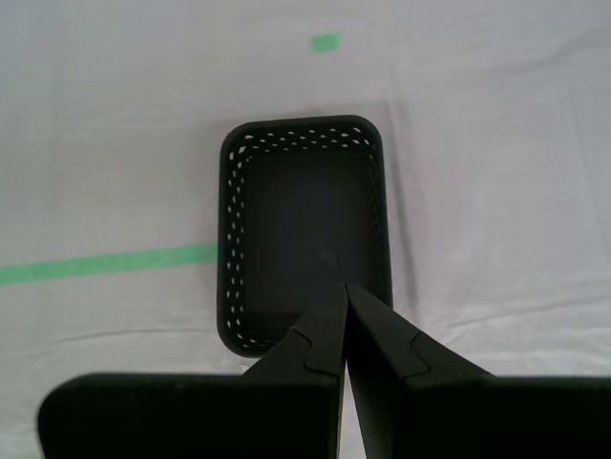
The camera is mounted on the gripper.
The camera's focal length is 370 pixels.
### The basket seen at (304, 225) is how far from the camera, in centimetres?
35.2 centimetres.

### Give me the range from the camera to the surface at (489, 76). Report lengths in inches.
14.1 inches.

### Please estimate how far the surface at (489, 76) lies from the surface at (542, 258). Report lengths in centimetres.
18.1 centimetres.

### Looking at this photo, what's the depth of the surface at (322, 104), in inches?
14.6 inches.

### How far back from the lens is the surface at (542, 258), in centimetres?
32.5 centimetres.

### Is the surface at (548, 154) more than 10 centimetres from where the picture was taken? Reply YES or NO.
YES.

